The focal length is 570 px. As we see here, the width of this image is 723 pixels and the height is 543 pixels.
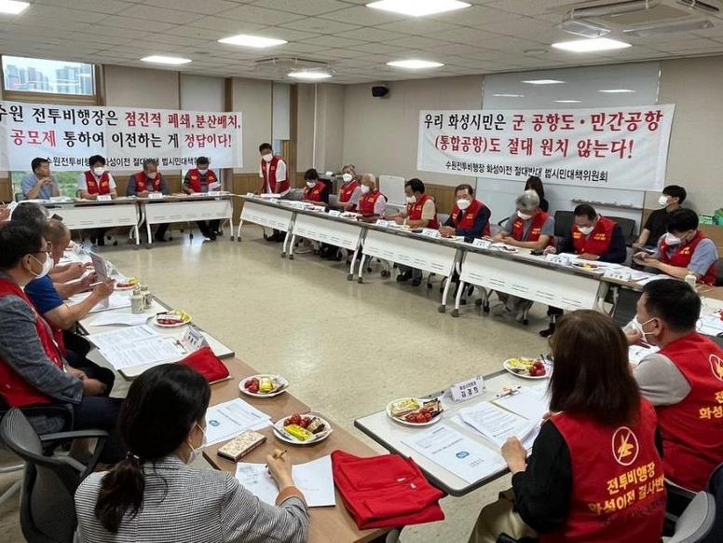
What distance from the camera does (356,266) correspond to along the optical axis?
7.42 meters

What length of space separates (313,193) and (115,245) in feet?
9.55

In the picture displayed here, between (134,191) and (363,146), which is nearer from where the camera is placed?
(134,191)

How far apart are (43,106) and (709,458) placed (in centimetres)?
871

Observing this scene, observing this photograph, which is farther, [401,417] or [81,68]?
[81,68]

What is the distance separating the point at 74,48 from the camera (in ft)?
22.3

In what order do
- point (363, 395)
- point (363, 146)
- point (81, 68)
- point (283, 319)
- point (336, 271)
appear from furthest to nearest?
point (363, 146), point (81, 68), point (336, 271), point (283, 319), point (363, 395)

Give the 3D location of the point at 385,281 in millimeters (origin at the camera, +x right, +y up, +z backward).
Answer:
(281, -116, -6779)

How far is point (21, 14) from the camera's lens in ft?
16.4

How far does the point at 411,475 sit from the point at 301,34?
16.1ft

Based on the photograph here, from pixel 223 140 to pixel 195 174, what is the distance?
0.95 m

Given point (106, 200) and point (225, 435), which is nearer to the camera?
point (225, 435)

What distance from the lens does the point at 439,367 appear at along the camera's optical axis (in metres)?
4.21

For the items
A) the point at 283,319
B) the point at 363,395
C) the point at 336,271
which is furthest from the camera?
the point at 336,271

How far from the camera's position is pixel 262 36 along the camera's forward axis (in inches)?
228

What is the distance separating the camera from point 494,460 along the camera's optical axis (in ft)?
5.94

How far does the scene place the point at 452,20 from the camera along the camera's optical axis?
4.67 metres

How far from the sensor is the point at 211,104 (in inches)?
386

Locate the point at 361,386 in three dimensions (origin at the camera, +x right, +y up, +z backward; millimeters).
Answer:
(2, -771, -3826)

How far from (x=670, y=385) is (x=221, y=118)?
8.84m

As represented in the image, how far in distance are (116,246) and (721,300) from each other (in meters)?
7.18

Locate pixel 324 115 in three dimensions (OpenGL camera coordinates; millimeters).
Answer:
(-699, 2955, -10808)

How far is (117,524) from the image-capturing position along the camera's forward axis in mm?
1108
